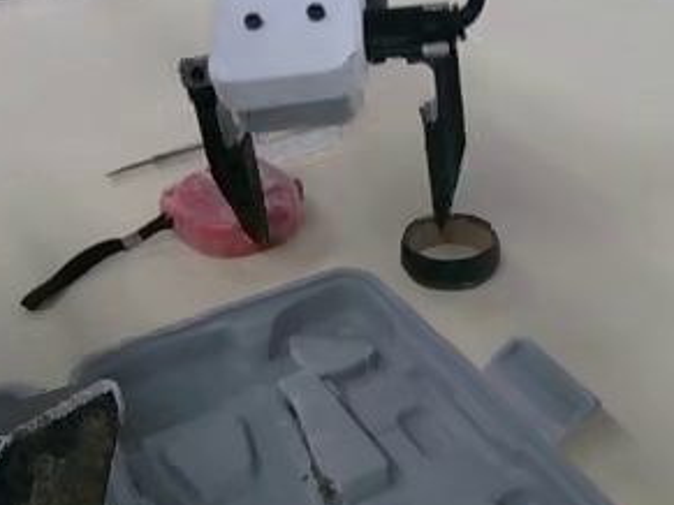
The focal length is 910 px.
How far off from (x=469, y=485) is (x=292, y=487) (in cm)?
5.3

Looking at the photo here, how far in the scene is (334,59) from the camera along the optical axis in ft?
0.87

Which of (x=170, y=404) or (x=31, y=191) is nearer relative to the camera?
(x=170, y=404)

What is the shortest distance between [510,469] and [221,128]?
161 millimetres

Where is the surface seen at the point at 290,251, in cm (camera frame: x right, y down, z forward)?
(-2.0, 0.0, 39.7)

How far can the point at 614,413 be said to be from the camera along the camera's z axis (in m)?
0.30

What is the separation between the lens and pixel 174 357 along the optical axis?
319 millimetres

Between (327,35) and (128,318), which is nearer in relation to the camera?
(327,35)

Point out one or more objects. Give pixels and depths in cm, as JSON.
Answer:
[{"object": "thin screwdriver", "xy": [160, 156], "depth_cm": 47.9}]

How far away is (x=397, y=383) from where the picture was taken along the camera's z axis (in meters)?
0.30

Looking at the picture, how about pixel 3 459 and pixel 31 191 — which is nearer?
pixel 3 459

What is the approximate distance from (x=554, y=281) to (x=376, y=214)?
9.2cm

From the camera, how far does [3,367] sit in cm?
34.9

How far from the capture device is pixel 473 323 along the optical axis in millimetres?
347

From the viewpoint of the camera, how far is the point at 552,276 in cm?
37.0

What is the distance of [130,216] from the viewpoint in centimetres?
43.3

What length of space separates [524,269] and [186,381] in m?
0.15

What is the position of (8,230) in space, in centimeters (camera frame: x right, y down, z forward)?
(-15.5, -1.0, 43.3)
